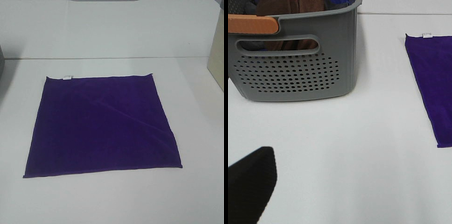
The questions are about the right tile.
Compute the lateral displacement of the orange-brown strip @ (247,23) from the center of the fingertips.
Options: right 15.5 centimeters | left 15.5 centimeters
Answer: left 15.5 centimeters
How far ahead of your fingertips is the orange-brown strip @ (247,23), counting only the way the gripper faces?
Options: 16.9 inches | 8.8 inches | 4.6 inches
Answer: 8.8 inches
